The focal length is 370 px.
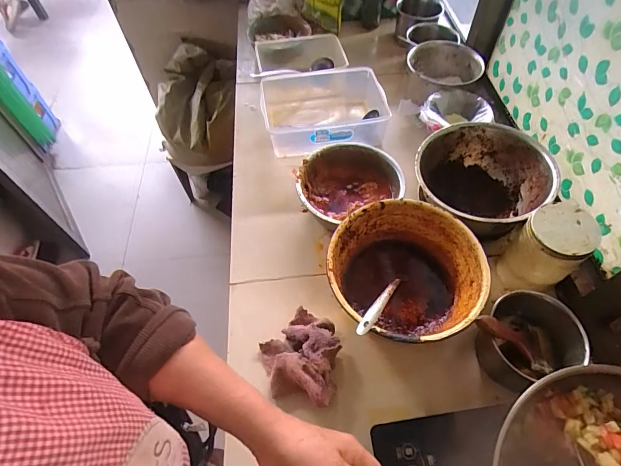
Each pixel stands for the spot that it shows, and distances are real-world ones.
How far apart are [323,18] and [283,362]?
1.124m

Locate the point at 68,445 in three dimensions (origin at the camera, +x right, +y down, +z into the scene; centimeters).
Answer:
(-14.6, 12.9, 23.6)

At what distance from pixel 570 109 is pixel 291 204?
58.1 centimetres

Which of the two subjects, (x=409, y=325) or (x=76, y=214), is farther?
(x=76, y=214)

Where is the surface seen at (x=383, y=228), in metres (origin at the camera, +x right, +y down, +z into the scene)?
(0.139, -0.008, 0.687)

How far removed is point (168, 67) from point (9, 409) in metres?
1.571

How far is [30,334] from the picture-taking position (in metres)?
0.253

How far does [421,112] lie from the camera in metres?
0.833

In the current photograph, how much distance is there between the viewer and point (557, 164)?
0.698 meters

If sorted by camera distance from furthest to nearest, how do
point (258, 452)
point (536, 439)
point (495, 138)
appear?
point (495, 138)
point (536, 439)
point (258, 452)

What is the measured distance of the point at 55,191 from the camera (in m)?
1.957

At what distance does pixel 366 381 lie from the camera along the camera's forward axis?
594 millimetres

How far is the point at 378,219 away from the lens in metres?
0.665

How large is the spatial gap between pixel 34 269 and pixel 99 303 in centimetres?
6.1

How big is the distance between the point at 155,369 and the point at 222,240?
144.7 centimetres

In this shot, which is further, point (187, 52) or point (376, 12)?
point (187, 52)

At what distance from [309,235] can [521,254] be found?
394mm

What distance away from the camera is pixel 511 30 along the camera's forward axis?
844mm

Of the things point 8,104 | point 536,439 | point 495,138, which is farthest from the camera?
point 8,104

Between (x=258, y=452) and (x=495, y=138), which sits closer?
(x=258, y=452)

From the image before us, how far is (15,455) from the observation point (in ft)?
0.699

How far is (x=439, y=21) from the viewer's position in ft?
3.570

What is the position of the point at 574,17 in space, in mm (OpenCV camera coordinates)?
(486, -396, 651)
